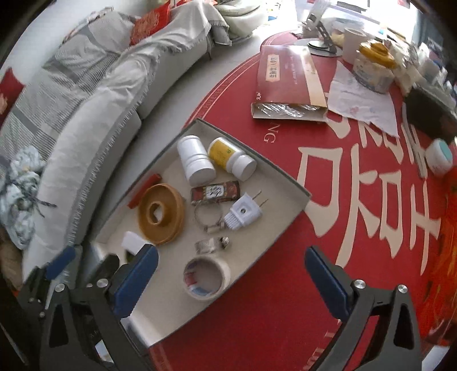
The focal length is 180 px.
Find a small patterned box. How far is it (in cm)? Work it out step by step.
Position in the image: (216, 192)
Edges: (191, 196), (240, 190)
Span in the image = √((240 − 191)² + (196 − 190)²) = 49 px
True span ≈ 6.5 cm
Distance = focal length × true span / span in the image = 180 × 6.5 / 49 = 23.9 cm
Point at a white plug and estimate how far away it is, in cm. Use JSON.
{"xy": [244, 213], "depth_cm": 20.0}
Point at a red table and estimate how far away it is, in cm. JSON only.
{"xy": [257, 314], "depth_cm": 17.2}
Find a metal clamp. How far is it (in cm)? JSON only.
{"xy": [207, 220], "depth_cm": 22.6}
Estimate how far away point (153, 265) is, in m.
0.100
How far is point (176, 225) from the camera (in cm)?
20.7
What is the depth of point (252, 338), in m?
0.161
